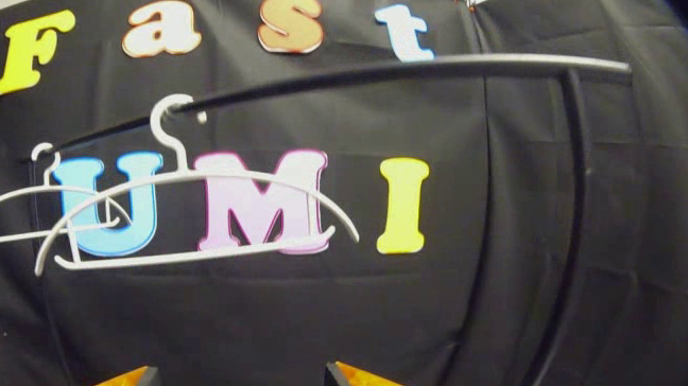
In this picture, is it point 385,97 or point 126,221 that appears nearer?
point 126,221

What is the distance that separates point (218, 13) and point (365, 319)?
114.4 centimetres

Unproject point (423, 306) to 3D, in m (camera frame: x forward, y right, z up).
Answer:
(1.002, 0.269, -0.390)

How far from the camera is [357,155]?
953 millimetres

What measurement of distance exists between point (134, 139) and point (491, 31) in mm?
1366

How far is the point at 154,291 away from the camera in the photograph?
75.9cm

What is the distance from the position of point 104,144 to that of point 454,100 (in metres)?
1.098

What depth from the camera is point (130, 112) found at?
77.2 centimetres

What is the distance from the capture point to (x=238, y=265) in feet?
2.716

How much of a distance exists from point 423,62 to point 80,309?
3.342ft

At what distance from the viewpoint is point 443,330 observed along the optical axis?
3.398ft

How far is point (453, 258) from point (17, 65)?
1.578 meters

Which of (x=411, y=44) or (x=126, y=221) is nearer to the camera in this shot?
(x=126, y=221)

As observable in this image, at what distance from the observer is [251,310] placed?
834mm

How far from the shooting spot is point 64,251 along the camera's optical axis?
2.231ft

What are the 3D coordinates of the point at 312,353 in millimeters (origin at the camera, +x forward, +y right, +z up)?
(884, -63, -523)

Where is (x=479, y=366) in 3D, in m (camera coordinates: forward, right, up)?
(1.012, 0.543, -0.660)

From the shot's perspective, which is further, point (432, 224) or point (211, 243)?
point (432, 224)

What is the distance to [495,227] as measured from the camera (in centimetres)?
106.3

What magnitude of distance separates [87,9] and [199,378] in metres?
1.396

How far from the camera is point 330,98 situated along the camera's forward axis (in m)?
0.949
